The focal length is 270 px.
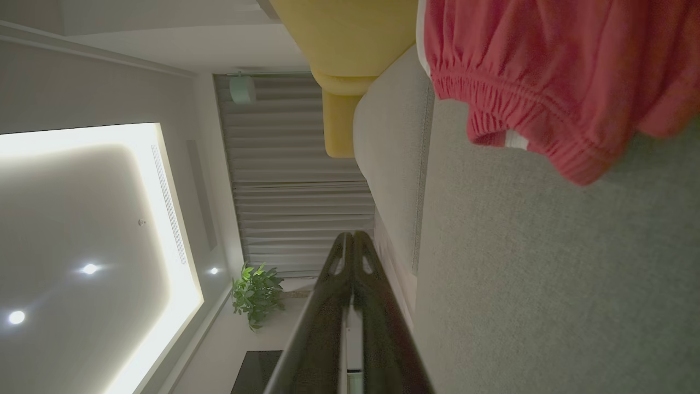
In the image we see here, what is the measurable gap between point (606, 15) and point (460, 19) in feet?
0.24

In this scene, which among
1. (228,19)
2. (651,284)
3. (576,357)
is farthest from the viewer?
(228,19)

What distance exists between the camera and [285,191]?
3.78 meters

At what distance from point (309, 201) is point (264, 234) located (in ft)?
2.77

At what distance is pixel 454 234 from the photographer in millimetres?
274

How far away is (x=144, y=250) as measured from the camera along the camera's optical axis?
7.256 ft

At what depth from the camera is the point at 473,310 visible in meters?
0.24

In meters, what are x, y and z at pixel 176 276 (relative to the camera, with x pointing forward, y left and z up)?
(2.595, 1.690, -0.555)

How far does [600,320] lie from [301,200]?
3.80m

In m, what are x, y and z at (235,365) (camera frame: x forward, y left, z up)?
(2.763, 1.190, -1.522)

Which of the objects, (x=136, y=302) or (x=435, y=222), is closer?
(x=435, y=222)

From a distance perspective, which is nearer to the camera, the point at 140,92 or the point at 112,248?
the point at 112,248

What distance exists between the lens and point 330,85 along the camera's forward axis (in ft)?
5.71

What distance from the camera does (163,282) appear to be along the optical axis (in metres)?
2.44

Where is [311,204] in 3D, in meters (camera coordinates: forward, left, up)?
(3.847, 0.554, 0.200)

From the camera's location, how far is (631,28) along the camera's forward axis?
0.08m

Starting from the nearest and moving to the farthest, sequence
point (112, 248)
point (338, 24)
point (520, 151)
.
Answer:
point (520, 151) → point (338, 24) → point (112, 248)

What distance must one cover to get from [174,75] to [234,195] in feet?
5.08

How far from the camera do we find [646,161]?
0.10 meters

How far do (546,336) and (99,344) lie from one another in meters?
2.49

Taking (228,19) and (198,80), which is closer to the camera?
(228,19)

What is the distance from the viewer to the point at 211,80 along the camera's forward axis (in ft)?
10.43

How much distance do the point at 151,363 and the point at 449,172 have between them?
9.581ft
